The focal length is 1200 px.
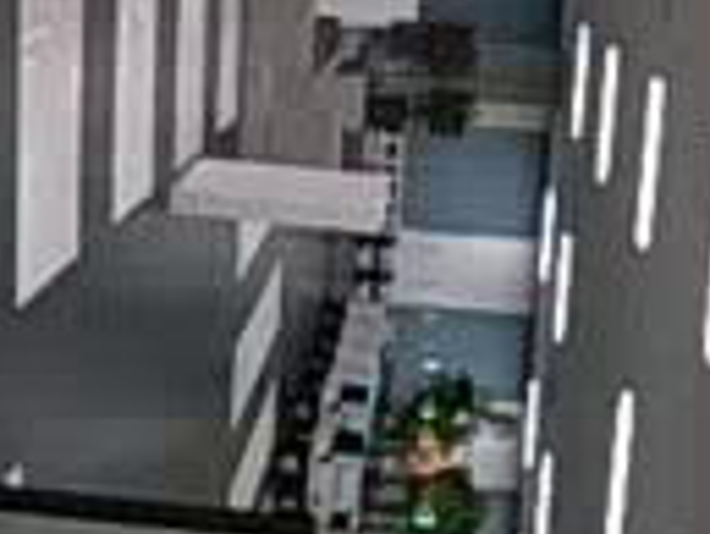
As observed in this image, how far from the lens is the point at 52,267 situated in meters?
3.510

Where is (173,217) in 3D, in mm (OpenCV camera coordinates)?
(-784, -217, 5099)

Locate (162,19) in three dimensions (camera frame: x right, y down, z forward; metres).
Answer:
(-0.762, -0.975, 4.593)

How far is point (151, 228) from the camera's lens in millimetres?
4736

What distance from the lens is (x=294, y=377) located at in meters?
10.627

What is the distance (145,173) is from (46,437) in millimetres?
1276

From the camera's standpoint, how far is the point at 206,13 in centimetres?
539.1

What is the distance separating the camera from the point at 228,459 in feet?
23.854

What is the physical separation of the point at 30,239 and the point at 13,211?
0.173 meters

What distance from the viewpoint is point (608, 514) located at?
932.7 cm

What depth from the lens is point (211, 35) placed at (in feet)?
18.162

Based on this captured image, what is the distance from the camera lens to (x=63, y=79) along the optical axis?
135.35 inches

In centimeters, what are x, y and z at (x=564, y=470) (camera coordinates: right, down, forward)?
(191.7, 186.0, 1162.4)

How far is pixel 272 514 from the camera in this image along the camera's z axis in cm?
285.3

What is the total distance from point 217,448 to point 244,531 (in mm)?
4142

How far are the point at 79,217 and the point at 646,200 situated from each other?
18.898ft

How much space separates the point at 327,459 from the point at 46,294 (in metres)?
6.541
